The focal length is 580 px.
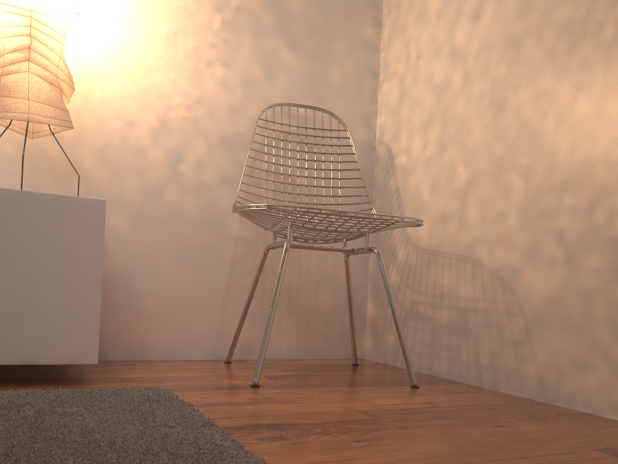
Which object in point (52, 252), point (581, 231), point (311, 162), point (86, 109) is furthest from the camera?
point (311, 162)

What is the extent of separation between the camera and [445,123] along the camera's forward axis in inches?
75.5

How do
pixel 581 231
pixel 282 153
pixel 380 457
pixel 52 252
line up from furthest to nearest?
pixel 282 153
pixel 581 231
pixel 52 252
pixel 380 457

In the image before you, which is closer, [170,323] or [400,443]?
[400,443]

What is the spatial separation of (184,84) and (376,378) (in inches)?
44.6

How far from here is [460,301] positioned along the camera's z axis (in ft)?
5.77

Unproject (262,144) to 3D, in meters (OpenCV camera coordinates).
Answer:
(-0.16, -0.29, 1.97)

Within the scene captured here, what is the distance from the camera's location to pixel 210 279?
1.94m

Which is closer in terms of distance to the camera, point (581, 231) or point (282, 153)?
point (581, 231)

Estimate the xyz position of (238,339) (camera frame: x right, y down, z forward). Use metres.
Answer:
(-0.24, 0.37, 1.97)

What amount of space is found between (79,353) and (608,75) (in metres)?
1.39

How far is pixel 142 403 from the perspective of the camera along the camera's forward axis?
1054 mm

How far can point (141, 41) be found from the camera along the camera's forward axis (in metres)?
1.90

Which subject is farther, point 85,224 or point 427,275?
point 427,275

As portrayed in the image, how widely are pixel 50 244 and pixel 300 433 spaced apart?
0.73m

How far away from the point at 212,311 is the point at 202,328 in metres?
0.07

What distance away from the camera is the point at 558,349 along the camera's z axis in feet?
4.68

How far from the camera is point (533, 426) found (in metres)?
1.15

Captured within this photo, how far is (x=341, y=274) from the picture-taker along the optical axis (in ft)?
7.14

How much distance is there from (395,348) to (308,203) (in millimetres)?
595

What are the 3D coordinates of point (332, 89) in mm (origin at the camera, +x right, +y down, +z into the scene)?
(86, -522, 2207)

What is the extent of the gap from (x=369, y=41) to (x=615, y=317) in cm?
142

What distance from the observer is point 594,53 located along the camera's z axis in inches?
57.1
